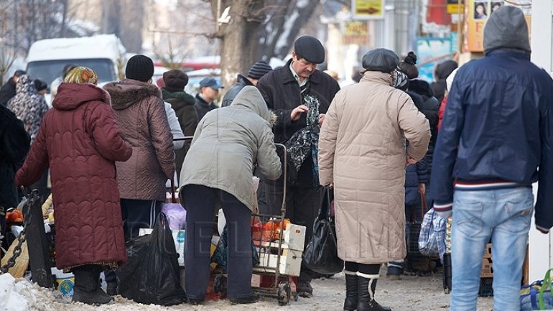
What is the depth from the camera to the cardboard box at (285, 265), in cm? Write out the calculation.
Opposite edges: (259, 254), (301, 262)
Real span parallel to the image plane: about 34.2 cm
Apparent span = sqrt((301 - 259)^2 + (262 - 254)^2) = 43 px
Focal length: about 2010 px
Depth = focal length * real span / apparent span = 2010 * 34.2 / 43 = 1598.7 cm
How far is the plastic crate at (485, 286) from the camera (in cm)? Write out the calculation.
Opposite edges: (485, 277), (485, 297)
Real span parallel to the image plane: about 15.9 cm
Apparent span = 297 - 277 = 20 px
Depth = focal length * real span / apparent span = 2010 * 15.9 / 20 = 1598.0 cm
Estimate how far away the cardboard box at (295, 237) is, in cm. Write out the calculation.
Opposite edges: (295, 224), (292, 249)
Real span parallel to the image plane: about 19.9 cm
Apparent span = sqrt((295 - 292)^2 + (249 - 224)^2) = 25 px
Depth = focal length * real span / apparent span = 2010 * 19.9 / 25 = 1600.0 cm
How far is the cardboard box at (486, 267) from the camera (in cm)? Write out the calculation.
Opposite edges: (486, 257), (486, 278)
Real span parallel to the image plane: about 16.3 cm
Apparent span = 278 - 257 = 21 px
Depth = focal length * real span / apparent span = 2010 * 16.3 / 21 = 1560.1 cm
